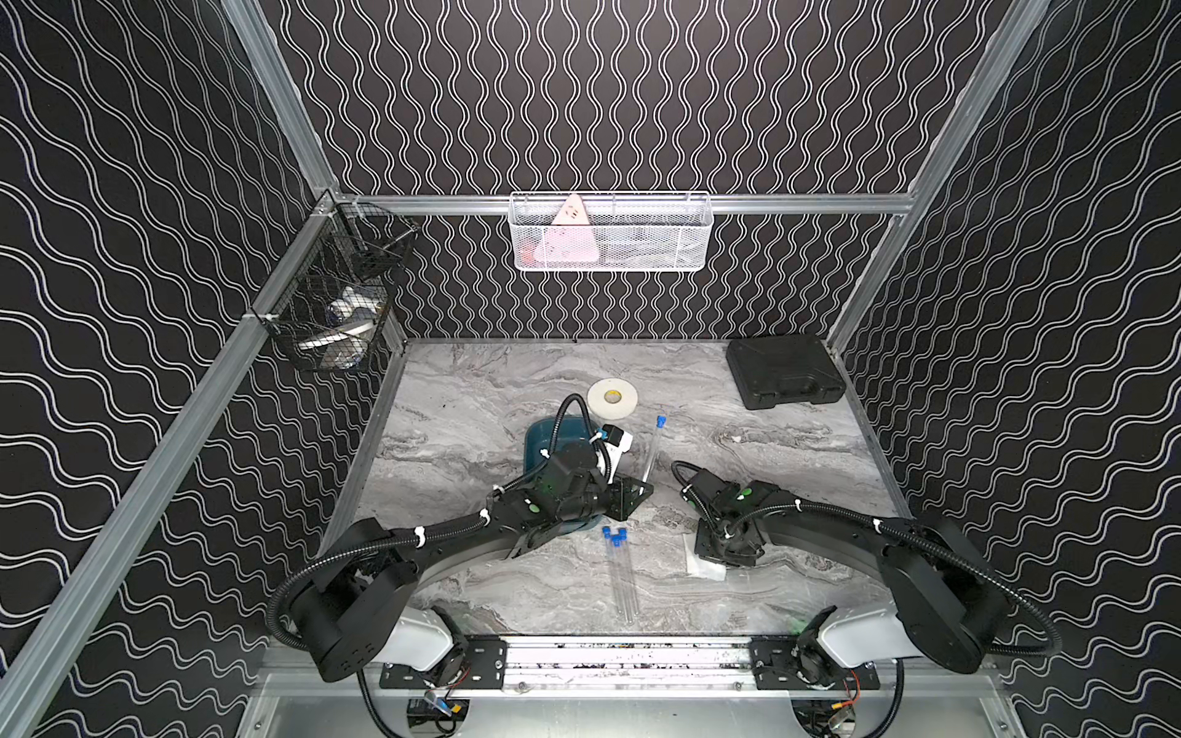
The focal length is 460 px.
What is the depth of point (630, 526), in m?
0.914
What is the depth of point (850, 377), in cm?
122.0
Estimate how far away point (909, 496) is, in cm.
98.4
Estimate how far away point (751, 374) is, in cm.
110.4
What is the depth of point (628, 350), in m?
1.221
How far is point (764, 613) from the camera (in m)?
0.817
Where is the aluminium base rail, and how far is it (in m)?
(529, 666), 0.768 m
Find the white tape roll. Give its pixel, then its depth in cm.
(612, 398), 110.9 cm
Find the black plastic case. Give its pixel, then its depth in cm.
(771, 370), 109.8 cm
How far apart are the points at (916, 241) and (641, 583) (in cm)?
90.1
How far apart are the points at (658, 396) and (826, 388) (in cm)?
38.6
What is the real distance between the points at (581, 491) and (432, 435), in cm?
52.3
